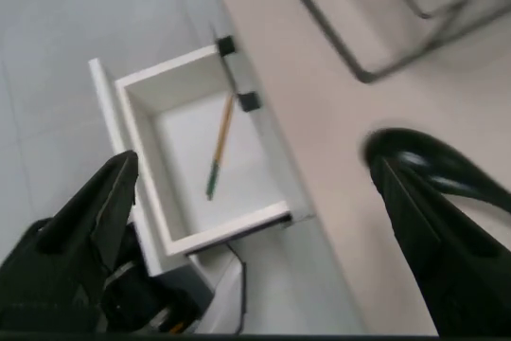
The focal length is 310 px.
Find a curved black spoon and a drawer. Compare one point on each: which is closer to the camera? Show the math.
Curved black spoon: pixel (437, 162), depth ≈ 19.8 cm
Drawer: pixel (162, 103), depth ≈ 63.4 cm
Comparison: 19.8 < 63.4
Closer: curved black spoon
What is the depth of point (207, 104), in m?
0.664
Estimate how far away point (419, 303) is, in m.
0.201
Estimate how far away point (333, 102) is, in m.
0.234
